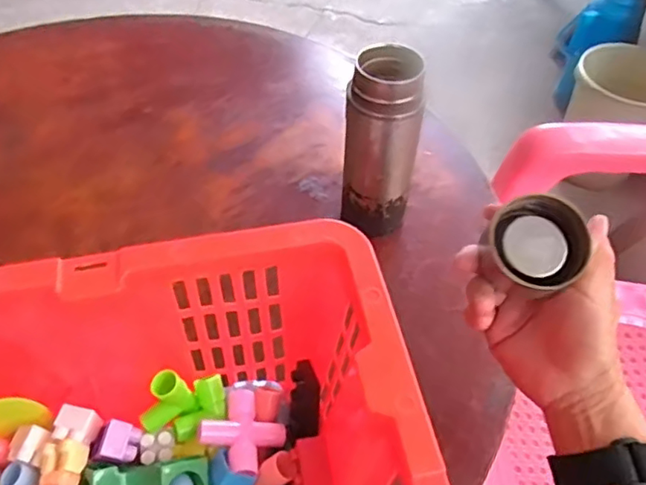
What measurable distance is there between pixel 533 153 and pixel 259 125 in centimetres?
29.8

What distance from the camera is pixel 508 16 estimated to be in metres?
1.673

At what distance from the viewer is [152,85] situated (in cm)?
71.1

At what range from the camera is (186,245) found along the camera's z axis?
1.119 feet

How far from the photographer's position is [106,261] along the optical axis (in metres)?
0.339

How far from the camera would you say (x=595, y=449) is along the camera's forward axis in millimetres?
332

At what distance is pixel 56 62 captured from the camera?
0.723 meters

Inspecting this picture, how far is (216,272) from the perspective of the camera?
351 millimetres

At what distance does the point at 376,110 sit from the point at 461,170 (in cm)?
19.2

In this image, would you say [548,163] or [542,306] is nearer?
[542,306]

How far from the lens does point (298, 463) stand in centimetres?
37.2

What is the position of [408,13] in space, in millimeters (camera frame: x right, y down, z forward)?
(256, -686, 1737)

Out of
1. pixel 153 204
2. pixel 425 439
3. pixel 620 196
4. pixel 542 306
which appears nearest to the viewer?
pixel 425 439

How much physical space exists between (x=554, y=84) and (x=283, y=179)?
106.8 centimetres

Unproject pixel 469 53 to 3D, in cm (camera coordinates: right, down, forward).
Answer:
(39.7, -50.9, 156.3)

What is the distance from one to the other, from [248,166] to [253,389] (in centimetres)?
27.6

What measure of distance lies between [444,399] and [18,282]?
32.0 centimetres

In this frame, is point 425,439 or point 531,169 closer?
point 425,439

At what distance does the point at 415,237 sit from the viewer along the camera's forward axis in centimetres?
56.6

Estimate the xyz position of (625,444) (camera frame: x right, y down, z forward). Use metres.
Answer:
(0.168, 0.112, 0.322)

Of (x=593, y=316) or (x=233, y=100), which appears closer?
(x=593, y=316)

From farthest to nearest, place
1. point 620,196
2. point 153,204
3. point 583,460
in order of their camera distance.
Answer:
point 620,196, point 153,204, point 583,460

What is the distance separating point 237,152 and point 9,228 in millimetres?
237
